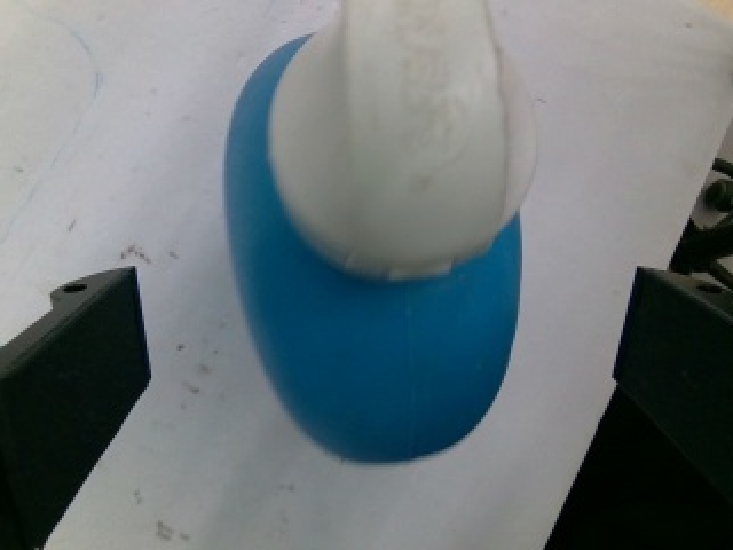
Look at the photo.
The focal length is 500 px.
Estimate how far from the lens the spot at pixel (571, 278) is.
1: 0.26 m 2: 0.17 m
1
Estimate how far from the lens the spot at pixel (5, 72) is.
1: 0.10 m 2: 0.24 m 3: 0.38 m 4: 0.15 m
2
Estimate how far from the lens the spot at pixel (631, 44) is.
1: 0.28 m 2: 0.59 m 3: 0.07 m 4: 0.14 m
1
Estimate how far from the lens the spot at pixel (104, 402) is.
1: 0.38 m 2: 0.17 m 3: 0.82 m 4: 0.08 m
4
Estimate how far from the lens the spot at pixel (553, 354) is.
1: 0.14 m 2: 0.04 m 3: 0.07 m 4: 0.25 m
4
